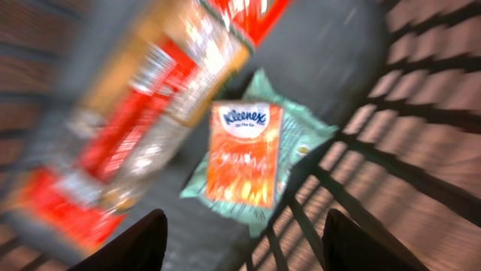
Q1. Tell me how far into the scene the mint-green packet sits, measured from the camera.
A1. 20.7 centimeters.

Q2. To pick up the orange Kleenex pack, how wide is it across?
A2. 5.1 centimeters.

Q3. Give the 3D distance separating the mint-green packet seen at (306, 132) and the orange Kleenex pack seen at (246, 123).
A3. 5.9 centimeters.

